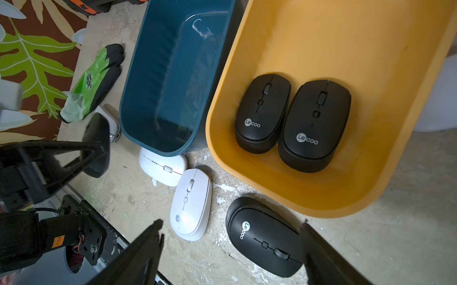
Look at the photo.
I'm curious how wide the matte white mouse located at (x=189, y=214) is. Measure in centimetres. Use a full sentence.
A grasp on the matte white mouse located at (x=189, y=214) requires a jaw opening of about 5.7 cm.
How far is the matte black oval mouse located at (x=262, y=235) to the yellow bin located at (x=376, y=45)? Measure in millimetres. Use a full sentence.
Between the matte black oval mouse located at (x=262, y=235) and the yellow bin located at (x=376, y=45), the distance is 231 mm.
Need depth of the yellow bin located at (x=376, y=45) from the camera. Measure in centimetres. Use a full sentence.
The yellow bin located at (x=376, y=45) lies at roughly 17.2 cm from the camera.
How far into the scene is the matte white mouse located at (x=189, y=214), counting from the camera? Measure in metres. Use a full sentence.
The camera sees the matte white mouse located at (x=189, y=214) at a depth of 0.225 m.
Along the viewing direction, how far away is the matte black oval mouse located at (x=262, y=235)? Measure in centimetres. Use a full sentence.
The camera is separated from the matte black oval mouse located at (x=262, y=235) by 18.4 cm.
